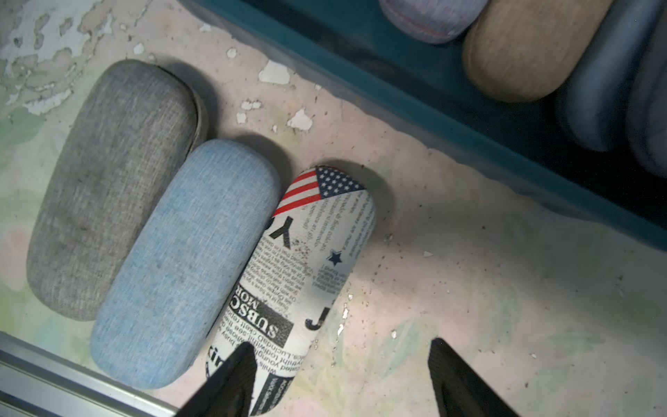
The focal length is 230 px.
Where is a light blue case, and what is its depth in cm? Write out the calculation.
Pixel: (179, 272)
Edges: (121, 381), (246, 148)
Apparent size = √((246 − 121)² + (381 − 148)²) = 264 px
Physical size ≈ 15.3 cm
Distance = focal length × physical size ÷ apparent size = 230 × 15.3 ÷ 264 = 13.3 cm
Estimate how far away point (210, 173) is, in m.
0.139
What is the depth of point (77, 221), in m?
0.137
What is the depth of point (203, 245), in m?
0.137
